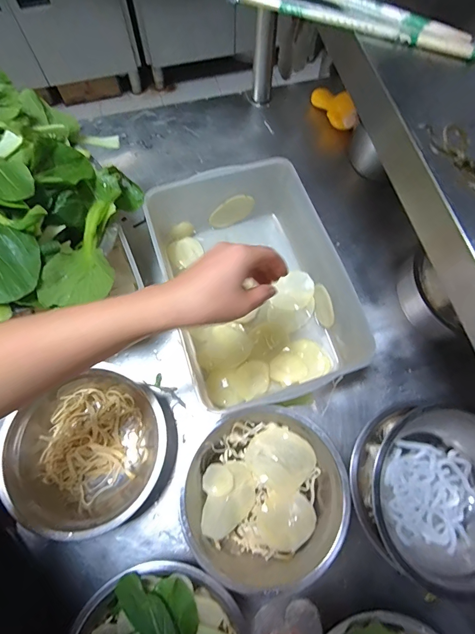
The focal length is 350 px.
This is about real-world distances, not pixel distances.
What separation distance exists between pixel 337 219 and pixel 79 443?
1.703ft

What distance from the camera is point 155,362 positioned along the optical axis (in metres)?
0.52

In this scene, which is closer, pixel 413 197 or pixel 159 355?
pixel 159 355

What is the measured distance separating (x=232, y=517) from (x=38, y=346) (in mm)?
308

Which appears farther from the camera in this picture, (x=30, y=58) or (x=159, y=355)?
(x=30, y=58)

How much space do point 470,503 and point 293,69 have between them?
755 mm

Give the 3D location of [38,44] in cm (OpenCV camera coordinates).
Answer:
(-82.5, -113.0, 146.5)

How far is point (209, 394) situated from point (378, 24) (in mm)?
442

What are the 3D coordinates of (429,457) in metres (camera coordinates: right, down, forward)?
(0.239, 0.175, 0.440)

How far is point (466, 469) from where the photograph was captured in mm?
448

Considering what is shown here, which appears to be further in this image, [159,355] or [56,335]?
[159,355]

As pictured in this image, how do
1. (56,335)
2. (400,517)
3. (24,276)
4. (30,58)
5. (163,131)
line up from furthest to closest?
(30,58) → (163,131) → (400,517) → (24,276) → (56,335)

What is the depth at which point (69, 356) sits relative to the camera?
27.1 centimetres

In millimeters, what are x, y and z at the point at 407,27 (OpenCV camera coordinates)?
(152, -259, 317)

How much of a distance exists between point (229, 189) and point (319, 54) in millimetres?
344

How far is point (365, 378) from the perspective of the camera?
1.687 ft

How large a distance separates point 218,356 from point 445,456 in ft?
1.05

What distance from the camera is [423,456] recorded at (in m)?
0.44

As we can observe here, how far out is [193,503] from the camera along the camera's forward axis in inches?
16.55

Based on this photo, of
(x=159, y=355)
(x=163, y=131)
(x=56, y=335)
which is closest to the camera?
(x=56, y=335)

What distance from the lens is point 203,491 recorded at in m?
0.44

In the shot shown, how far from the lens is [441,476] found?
17.19 inches

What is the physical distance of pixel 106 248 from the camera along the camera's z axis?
16.71 inches
